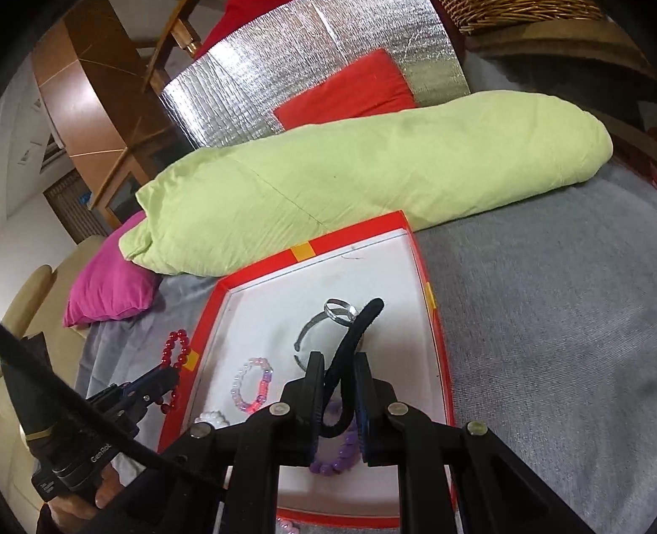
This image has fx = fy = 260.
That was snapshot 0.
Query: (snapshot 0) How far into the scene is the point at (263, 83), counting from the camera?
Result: ~692 mm
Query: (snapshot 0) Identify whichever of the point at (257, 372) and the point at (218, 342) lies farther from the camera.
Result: the point at (218, 342)
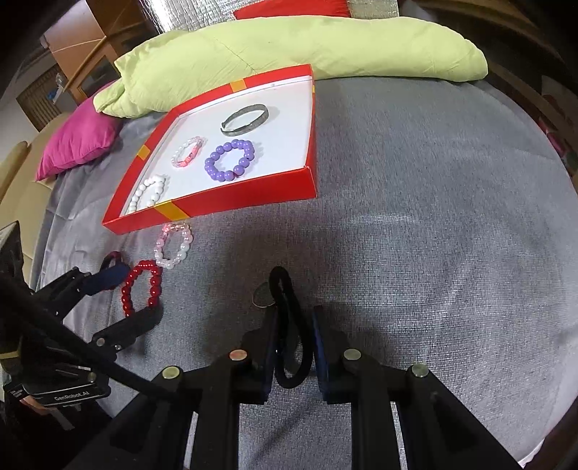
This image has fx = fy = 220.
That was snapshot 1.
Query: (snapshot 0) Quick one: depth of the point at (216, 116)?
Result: ~774 mm
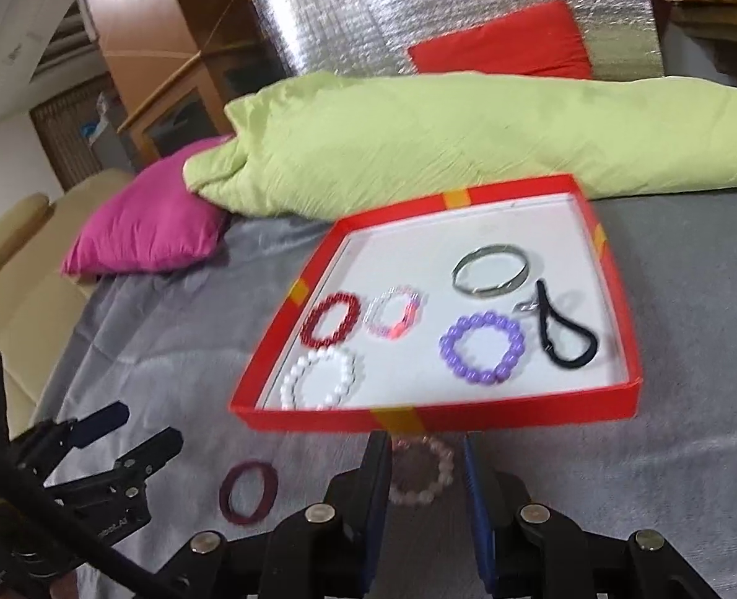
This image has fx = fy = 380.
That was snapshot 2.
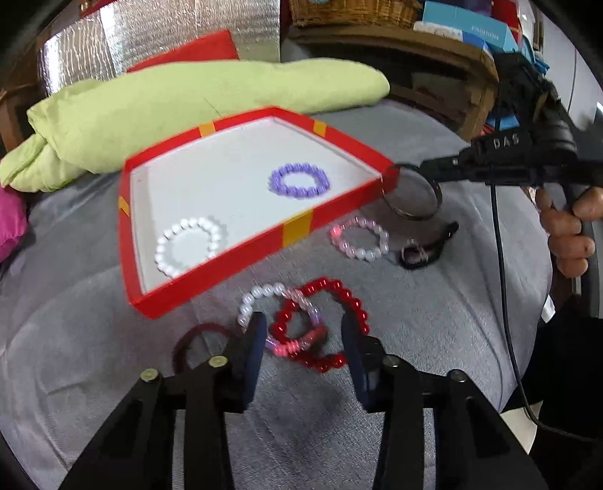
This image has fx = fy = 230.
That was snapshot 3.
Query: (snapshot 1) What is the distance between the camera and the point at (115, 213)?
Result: ~223 mm
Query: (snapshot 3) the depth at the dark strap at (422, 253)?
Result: ~180 mm
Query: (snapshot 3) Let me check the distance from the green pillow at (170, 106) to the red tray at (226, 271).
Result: ~305 mm
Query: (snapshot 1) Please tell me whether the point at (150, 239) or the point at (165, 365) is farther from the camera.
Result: the point at (150, 239)
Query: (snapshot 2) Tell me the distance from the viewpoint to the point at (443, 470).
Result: ~182 mm
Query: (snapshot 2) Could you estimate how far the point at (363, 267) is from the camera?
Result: ~384 mm
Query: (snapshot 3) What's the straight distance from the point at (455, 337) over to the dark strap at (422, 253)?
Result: ~77 mm
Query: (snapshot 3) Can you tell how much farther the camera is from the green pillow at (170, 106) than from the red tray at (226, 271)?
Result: ~97 mm
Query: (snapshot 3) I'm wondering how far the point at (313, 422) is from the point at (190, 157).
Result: ~333 mm
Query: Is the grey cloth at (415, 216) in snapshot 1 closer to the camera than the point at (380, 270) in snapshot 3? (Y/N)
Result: Y
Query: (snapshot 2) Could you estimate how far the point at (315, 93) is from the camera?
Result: ~559 mm
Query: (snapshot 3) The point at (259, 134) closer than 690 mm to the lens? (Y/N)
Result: Y
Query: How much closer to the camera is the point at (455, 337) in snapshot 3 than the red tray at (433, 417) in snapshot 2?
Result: 54 mm
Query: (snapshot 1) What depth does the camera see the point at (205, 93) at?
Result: ~289 mm
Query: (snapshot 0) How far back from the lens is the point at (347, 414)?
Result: ~106 mm
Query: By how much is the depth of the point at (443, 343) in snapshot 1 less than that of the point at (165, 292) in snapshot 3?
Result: 38 mm
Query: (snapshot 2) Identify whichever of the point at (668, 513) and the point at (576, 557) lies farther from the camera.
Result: the point at (668, 513)
